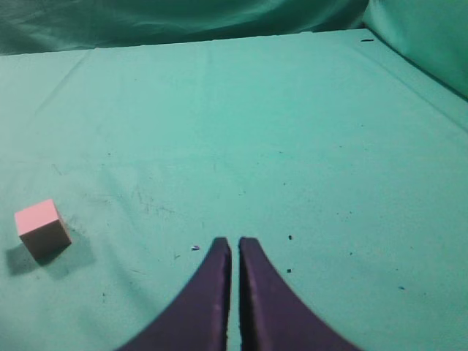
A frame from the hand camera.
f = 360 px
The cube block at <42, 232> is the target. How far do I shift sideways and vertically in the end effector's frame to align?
14.3 cm left; 9.0 cm down

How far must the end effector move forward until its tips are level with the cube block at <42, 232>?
13.4 cm

